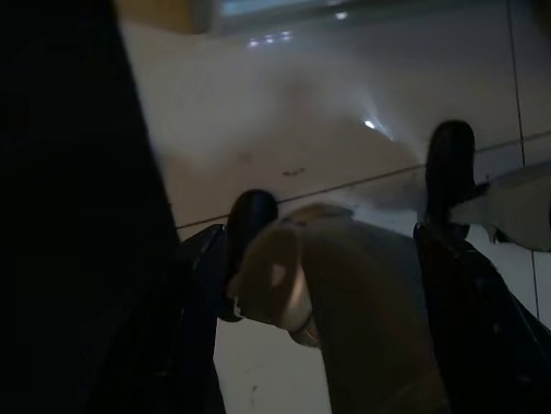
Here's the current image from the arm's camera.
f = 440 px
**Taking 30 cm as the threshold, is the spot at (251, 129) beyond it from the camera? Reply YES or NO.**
YES.

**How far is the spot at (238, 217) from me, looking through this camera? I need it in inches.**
23.0

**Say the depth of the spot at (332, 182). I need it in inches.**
24.9

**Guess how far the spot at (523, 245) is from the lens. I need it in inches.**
17.2

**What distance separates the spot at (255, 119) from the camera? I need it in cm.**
60.0

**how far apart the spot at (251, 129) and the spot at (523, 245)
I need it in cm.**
36.1

